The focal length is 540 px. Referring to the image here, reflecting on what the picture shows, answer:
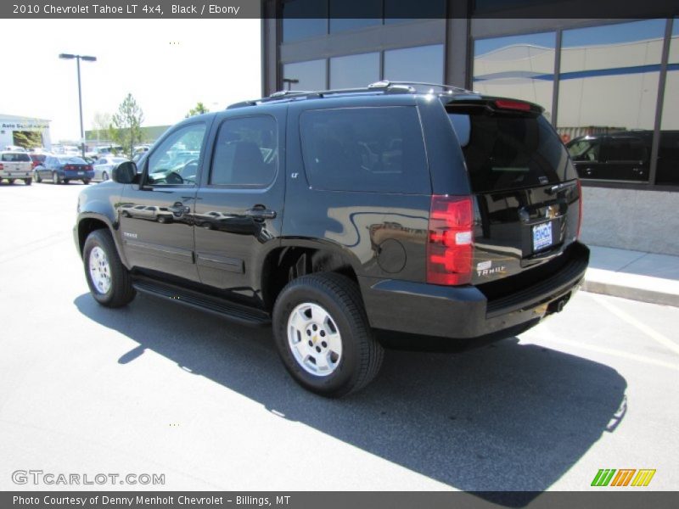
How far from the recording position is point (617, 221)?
8258 mm

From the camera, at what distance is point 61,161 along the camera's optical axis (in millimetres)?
26516

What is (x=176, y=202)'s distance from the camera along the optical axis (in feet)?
14.7

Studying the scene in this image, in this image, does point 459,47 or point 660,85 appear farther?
point 459,47

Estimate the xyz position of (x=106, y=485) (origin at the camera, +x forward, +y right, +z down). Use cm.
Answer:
(279, -119, 118)

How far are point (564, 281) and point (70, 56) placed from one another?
35.5 meters

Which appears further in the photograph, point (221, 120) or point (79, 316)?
point (79, 316)

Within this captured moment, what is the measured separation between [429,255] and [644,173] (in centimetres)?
671

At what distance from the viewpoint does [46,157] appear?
29.8m

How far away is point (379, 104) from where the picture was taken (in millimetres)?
3312

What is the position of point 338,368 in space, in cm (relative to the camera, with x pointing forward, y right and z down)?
(345, -1, 72)

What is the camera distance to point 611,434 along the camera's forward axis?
3.17m

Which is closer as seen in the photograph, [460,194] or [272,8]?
[460,194]

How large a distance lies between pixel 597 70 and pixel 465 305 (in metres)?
7.19

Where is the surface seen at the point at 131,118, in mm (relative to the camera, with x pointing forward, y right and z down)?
(54406, -20751, -13622)

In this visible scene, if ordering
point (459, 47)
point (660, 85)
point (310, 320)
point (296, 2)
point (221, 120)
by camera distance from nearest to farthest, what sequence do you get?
1. point (310, 320)
2. point (221, 120)
3. point (660, 85)
4. point (459, 47)
5. point (296, 2)

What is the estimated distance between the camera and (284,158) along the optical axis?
12.3ft

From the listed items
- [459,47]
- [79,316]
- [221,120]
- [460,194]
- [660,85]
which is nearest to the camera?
[460,194]

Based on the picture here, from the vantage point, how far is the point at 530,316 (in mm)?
3338

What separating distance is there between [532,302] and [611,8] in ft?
22.5

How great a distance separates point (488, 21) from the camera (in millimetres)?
9422

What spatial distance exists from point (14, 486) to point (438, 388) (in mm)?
2569

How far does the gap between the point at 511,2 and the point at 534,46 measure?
2.83ft
